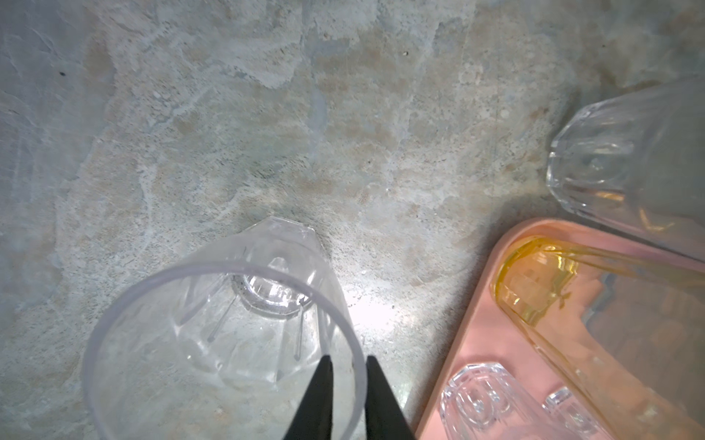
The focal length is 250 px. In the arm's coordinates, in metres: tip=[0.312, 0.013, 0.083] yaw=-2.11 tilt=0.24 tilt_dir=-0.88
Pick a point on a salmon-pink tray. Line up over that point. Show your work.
Salmon-pink tray: at (488, 338)
Going straight down, the gripper lands at: (339, 274)
Error right in the picture ≈ 0.114 m
Error up in the picture ≈ -0.054 m
Picture right, in the arm's axes = (cos(yaw), sin(yaw)) = (cos(-2.11), sin(-2.11)) = (-0.513, -0.858)
Picture up, in the arm's axes = (-sin(yaw), cos(yaw)) = (0.858, -0.513)
Move = error right × picture right + error up × picture up = 0.114 × (-0.513, -0.858) + (-0.054) × (0.858, -0.513) = (-0.105, -0.070) m
New position = tip + move = (0.312, 0.013) + (-0.105, -0.070) = (0.207, -0.057) m
Distance to move = √((-0.105)² + (-0.070)²) = 0.126 m
Lined up to begin with (within 0.02 m)? 0.126 ≥ 0.02, so no
